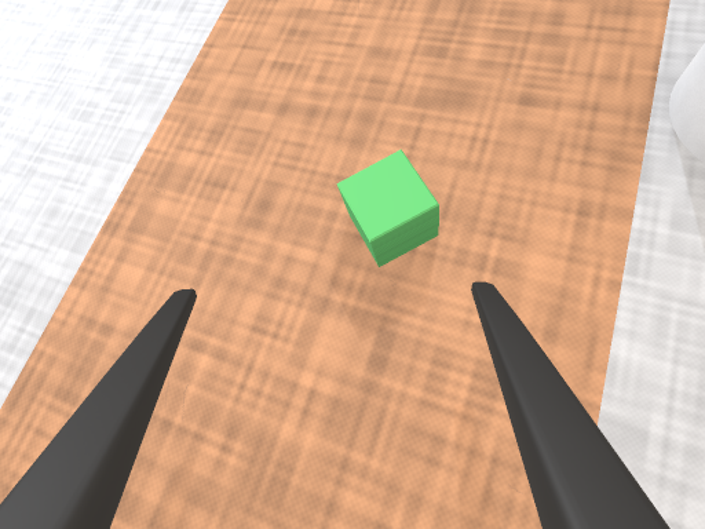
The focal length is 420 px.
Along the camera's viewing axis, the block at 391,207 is 16.8 cm out.
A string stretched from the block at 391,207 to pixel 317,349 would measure 7.0 cm.
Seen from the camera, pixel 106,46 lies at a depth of 28.2 cm.
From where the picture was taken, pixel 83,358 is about 20.4 cm away.
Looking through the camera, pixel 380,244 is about 17.2 cm away.
